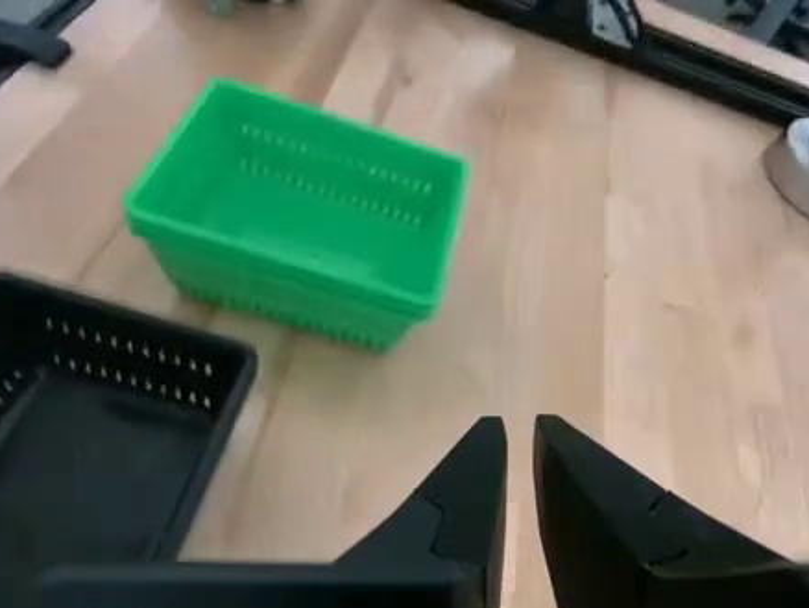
Find: distance between gripper tips and the black basket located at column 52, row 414.
10.0 in.
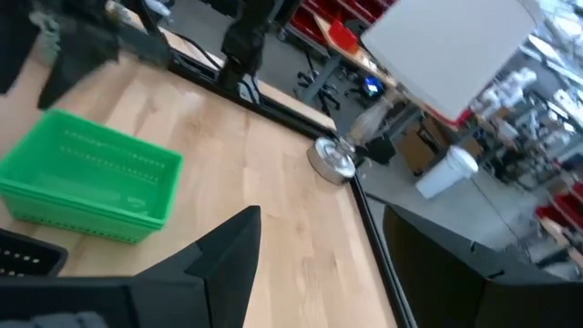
Find: distance between gripper tips and the black basket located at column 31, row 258.
10.6 in.
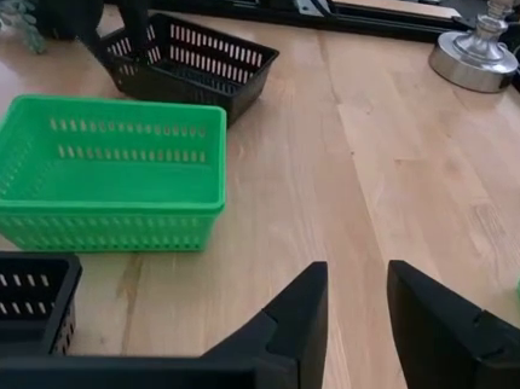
Find: distance between gripper tips and the black basket located at column 0, row 291.
8.4 in.
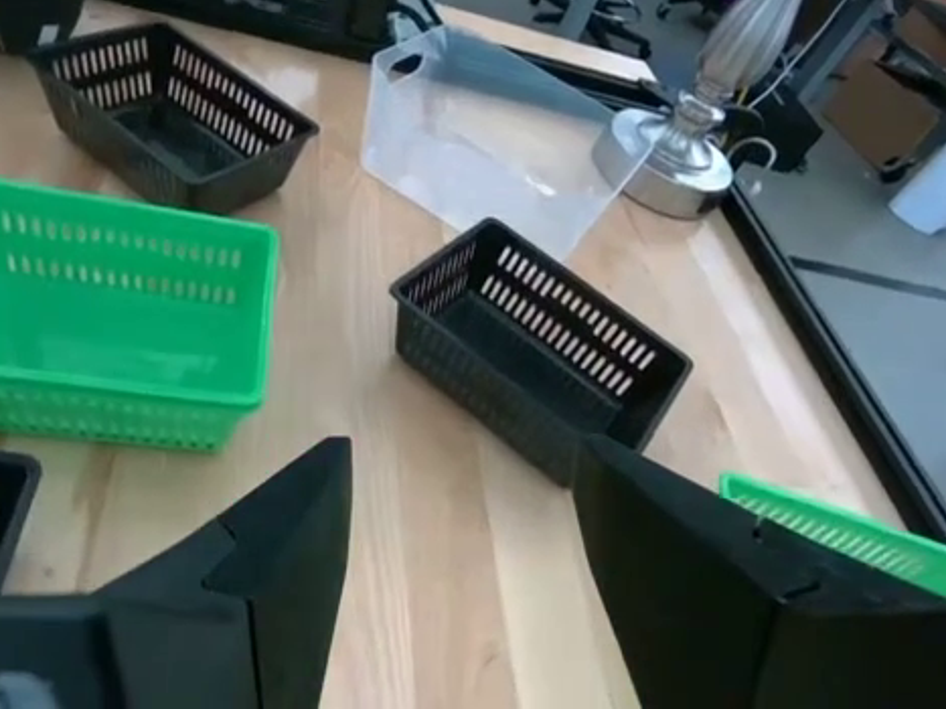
Find: distance between gripper tips and the black basket located at column 537, row 353.
12.7 in.
